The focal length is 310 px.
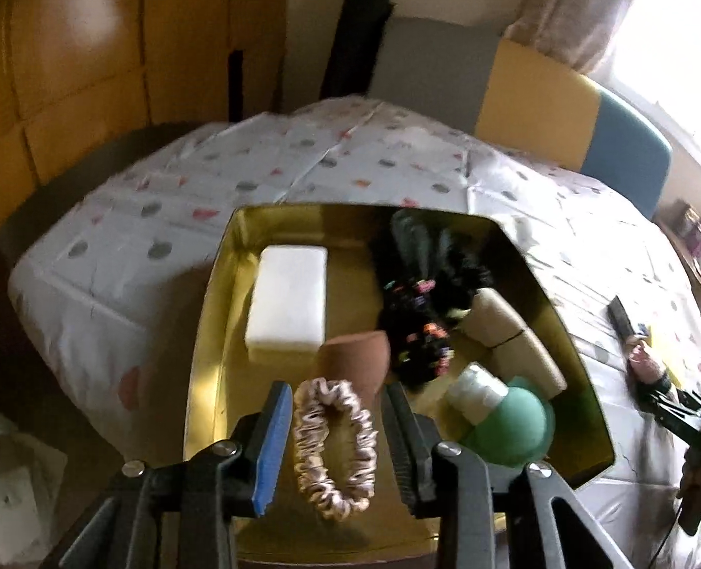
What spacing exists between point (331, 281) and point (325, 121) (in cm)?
51.2

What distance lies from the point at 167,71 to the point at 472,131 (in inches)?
37.73

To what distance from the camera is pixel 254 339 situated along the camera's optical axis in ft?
0.715

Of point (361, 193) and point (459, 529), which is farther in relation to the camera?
point (361, 193)

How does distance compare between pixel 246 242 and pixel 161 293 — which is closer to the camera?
pixel 161 293

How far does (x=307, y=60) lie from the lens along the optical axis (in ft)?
3.747

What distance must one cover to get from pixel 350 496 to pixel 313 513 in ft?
0.095

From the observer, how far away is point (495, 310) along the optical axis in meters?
0.231

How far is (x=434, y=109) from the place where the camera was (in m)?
0.876

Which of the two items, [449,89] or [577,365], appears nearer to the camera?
[577,365]

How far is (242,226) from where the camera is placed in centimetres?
28.2

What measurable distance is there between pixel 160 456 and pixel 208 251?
0.209 metres

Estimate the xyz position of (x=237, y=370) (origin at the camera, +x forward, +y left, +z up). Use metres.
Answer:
(0.216, 0.084, -0.063)

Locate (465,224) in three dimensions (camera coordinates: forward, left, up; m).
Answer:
(0.316, -0.123, 0.065)

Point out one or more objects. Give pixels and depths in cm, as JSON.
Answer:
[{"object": "gold-lined box", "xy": [221, 316], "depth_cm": 22.5}, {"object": "green ball", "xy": [510, 423], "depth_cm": 17.3}, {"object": "pink satin scrunchie", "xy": [335, 448], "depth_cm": 17.3}, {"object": "brown sponge", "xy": [355, 355], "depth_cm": 19.2}, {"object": "white sponge block", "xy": [287, 301], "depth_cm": 24.0}]

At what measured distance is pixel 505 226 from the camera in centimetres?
42.1

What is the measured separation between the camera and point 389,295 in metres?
0.245

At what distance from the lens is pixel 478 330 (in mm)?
246
